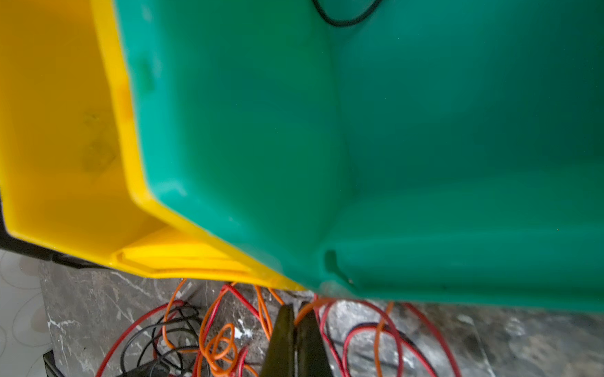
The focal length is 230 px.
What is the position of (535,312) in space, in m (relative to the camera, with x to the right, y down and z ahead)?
(0.077, 0.038, 0.079)

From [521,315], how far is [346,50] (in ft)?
0.357

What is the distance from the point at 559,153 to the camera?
6.8cm

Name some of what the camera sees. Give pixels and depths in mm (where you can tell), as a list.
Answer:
- green bin (395, 158): 88 mm
- orange cable (308, 309)

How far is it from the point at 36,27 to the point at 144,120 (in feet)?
0.463

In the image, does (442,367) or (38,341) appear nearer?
(442,367)

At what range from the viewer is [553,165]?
0.068 meters

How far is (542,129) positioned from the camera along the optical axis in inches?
2.71

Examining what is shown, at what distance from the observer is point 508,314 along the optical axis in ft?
0.270

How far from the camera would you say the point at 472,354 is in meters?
0.089

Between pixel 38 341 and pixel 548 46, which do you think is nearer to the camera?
pixel 548 46

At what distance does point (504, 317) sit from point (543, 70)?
76 millimetres

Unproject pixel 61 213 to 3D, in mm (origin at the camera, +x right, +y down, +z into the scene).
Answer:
(-113, 11, 105)

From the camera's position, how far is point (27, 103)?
0.100 metres

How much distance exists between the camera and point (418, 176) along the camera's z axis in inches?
3.36

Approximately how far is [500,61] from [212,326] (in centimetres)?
20.5

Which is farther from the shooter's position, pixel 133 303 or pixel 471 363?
pixel 133 303

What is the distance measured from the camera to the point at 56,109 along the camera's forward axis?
0.354 ft
